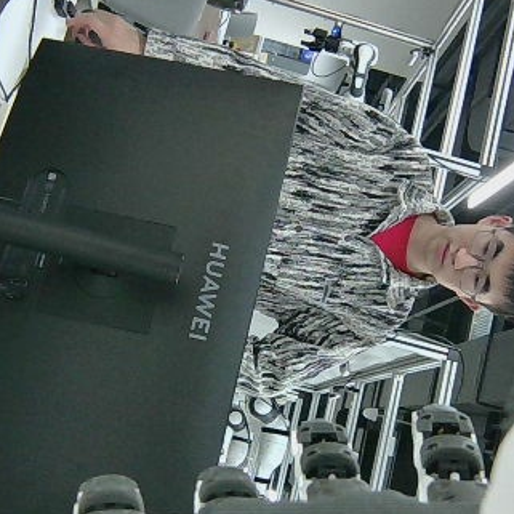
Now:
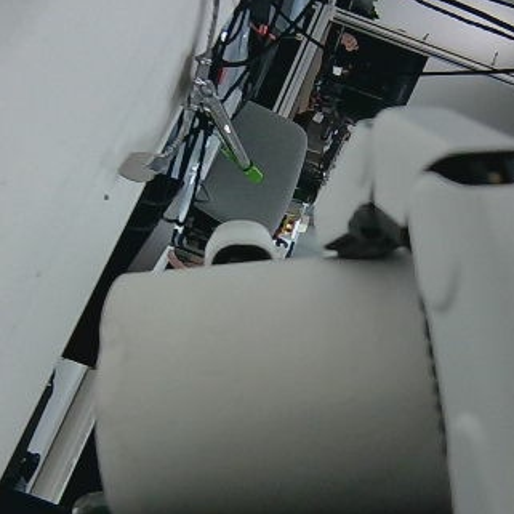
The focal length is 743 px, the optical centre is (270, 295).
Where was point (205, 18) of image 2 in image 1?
out of view
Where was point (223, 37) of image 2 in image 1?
out of view
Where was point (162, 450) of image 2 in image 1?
out of view
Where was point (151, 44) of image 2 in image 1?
out of view
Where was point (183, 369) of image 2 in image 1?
out of view
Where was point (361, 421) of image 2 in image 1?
out of view
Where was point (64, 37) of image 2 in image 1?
out of view
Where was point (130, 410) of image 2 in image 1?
out of view
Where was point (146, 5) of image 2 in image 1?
out of view
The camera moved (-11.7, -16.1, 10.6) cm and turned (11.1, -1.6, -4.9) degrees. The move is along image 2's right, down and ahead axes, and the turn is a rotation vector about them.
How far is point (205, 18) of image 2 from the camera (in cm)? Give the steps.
Same point in image 1: out of view, so can't triangulate
Depth by eye: about 55.8 cm
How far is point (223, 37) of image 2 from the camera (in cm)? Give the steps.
Same point in image 1: out of view, so can't triangulate
Depth by eye: about 65.0 cm
